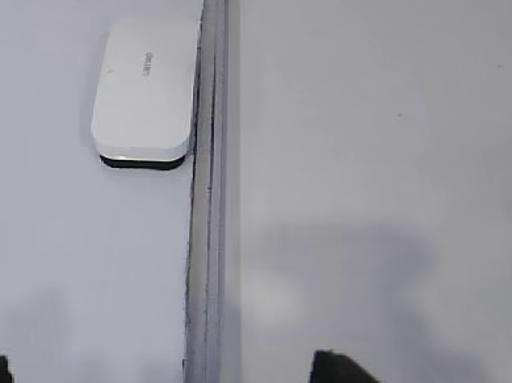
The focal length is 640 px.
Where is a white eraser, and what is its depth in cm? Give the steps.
Location: (142, 120)
Edges: (97, 88), (193, 95)
Apparent size = sqrt((193 - 97)^2 + (95 - 88)^2) = 96 px
Physical size ≈ 6.5 cm
Distance from the camera = focal length * physical size / apparent size = 640 * 6.5 / 96 = 43.3 cm
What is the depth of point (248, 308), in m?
0.349
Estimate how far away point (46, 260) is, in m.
0.366
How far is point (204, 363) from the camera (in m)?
0.321
